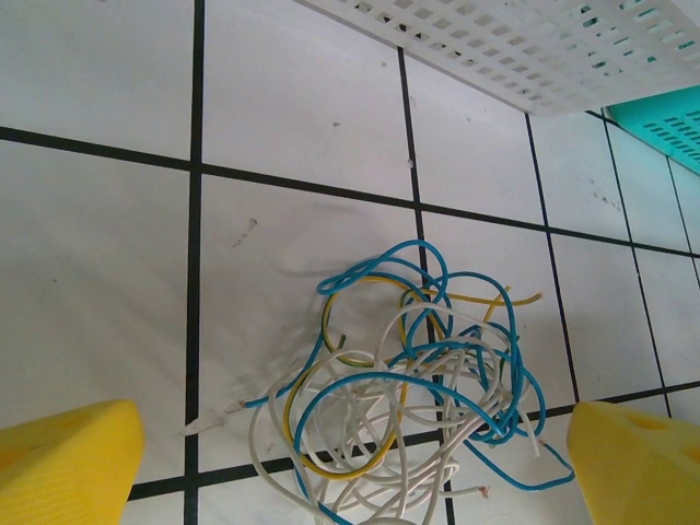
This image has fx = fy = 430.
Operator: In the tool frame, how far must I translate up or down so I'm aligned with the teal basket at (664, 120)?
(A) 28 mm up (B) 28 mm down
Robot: (A) 28 mm up
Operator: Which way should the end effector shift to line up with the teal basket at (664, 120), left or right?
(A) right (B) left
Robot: (A) right
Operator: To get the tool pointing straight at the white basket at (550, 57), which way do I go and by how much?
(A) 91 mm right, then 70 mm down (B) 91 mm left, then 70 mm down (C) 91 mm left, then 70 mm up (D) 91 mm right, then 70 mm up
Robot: (D) 91 mm right, then 70 mm up
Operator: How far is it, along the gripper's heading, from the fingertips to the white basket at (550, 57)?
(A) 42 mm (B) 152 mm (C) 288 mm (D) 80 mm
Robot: (B) 152 mm
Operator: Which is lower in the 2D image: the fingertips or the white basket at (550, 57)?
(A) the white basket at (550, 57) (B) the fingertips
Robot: (B) the fingertips
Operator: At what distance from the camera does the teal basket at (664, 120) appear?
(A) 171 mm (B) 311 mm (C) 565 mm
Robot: (B) 311 mm
